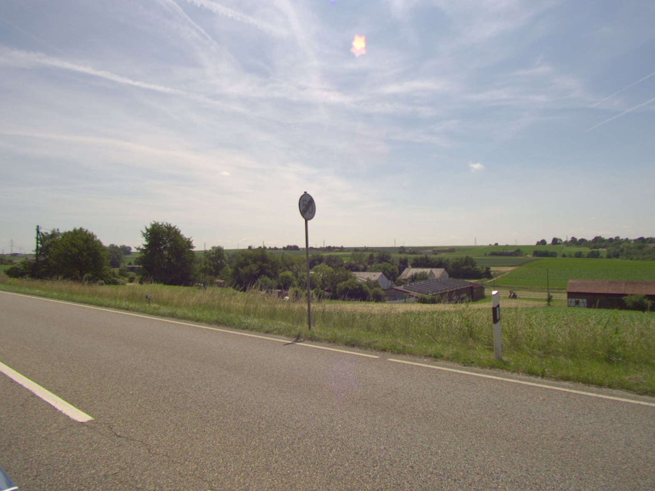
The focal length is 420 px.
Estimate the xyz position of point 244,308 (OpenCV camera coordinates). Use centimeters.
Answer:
(-263, 193, 1302)

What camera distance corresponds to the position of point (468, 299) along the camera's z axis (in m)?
9.49

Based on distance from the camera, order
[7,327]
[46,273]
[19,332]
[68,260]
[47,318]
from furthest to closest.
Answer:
1. [46,273]
2. [68,260]
3. [47,318]
4. [7,327]
5. [19,332]

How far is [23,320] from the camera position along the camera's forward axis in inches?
405

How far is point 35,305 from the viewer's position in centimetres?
1403

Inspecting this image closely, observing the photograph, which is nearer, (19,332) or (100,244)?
(19,332)

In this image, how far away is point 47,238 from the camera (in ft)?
229

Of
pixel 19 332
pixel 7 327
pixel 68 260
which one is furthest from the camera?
pixel 68 260

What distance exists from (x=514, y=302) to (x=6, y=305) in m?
16.1

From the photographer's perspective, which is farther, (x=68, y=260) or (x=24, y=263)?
(x=24, y=263)

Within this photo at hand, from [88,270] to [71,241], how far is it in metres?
5.50

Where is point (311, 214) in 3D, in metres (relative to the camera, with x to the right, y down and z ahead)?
(-0.37, -0.68, 9.52)

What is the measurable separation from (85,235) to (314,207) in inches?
2459

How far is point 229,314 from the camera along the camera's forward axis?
12.9m

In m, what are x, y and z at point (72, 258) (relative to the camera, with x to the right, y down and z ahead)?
(-36.06, 1.71, 56.99)

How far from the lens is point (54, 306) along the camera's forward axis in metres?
14.2

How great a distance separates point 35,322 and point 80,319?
1.05 m

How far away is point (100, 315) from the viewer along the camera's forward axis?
11660 mm

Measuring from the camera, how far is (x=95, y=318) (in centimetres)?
1080

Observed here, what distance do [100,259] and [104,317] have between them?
55.2 metres

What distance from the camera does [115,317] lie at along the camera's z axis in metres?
11.1

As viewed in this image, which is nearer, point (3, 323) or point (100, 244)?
point (3, 323)

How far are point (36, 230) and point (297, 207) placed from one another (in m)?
75.2
